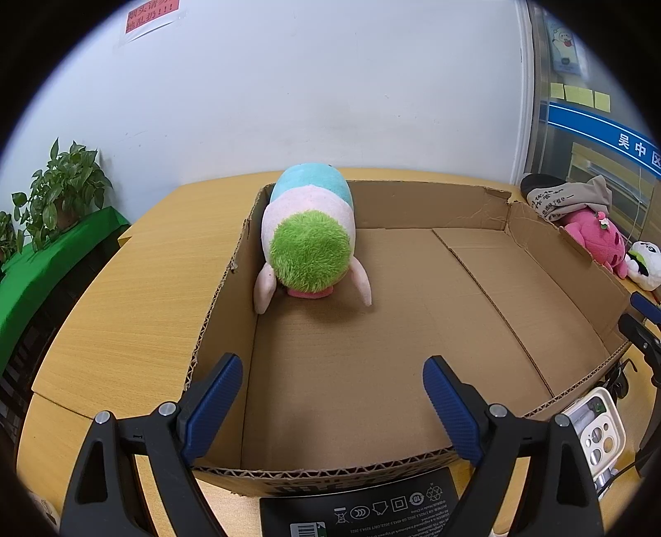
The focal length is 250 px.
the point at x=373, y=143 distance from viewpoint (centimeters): 72.2
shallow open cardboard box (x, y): x=413, y=464
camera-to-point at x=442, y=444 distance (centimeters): 13.8
